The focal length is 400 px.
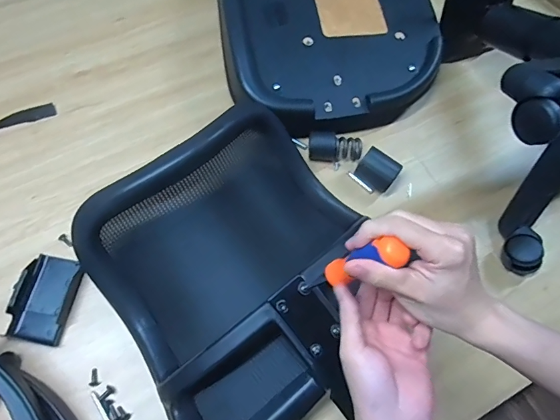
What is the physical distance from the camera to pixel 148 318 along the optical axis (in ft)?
1.90

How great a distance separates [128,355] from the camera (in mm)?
570

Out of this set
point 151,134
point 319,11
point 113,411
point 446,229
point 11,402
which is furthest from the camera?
point 319,11

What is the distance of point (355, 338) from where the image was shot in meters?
0.35

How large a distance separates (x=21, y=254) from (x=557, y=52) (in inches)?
35.65

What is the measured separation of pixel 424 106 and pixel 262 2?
379mm

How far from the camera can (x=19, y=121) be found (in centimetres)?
70.4

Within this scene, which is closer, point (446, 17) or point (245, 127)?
point (245, 127)

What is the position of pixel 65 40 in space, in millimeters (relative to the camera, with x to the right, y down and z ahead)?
(-451, -356, 793)

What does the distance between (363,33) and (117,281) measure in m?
0.64

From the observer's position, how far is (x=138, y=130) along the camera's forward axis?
710 millimetres

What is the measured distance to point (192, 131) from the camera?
703 millimetres

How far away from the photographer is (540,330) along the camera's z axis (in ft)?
1.12

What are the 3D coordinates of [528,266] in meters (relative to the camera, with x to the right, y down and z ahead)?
(0.381, 0.086, 0.644)

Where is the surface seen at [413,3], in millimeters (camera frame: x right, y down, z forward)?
(260, -406, 791)

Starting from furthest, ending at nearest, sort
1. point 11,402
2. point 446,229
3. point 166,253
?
point 166,253 → point 11,402 → point 446,229

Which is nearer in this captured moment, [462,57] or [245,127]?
[245,127]

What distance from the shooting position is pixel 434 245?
0.32m

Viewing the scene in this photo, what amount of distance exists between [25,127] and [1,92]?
3.56 inches

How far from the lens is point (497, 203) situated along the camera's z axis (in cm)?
72.0

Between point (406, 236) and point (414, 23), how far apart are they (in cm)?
60.8

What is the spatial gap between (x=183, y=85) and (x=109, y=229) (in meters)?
0.35
